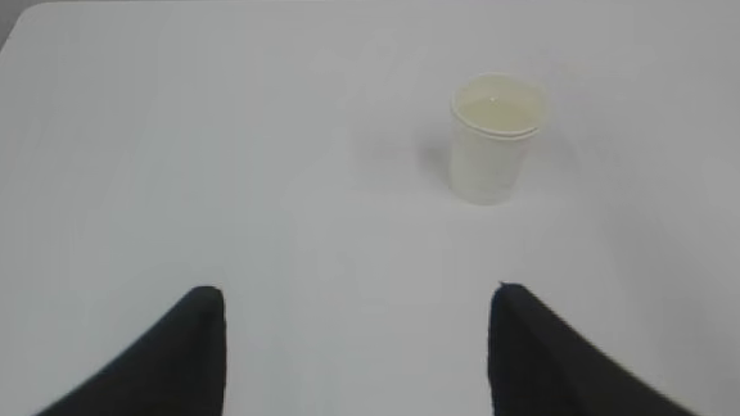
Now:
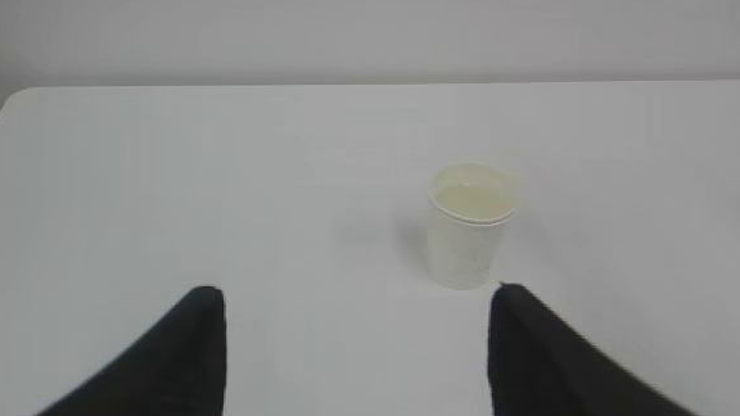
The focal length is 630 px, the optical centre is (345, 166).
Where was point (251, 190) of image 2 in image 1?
[270, 107]
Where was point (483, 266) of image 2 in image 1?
[509, 181]
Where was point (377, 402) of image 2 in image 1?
[400, 313]
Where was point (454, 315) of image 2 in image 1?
[478, 230]
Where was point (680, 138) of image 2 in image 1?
[717, 48]
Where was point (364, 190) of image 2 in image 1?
[385, 106]
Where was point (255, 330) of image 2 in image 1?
[278, 245]
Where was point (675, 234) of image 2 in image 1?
[708, 148]
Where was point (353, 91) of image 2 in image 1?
[374, 4]
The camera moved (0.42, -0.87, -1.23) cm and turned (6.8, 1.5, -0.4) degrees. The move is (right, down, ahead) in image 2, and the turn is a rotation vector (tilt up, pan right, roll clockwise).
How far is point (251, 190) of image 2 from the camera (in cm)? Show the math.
Match in image 1: (270, 107)
Lens distortion: small
Corrected for the turn = (270, 107) rotated by (-6.8, -1.5, 0.4) degrees = (254, 181)
Shift in y = 181 - 190 = -9 px, too small to triangulate
Depth ≈ 59.8 cm
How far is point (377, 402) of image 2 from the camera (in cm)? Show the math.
Match in image 1: (400, 313)
Lens distortion: small
Corrected for the turn = (400, 313) rotated by (-6.8, -1.5, 0.4) degrees = (384, 394)
Shift in y = 394 - 402 = -8 px, too small to triangulate
Depth ≈ 42.7 cm
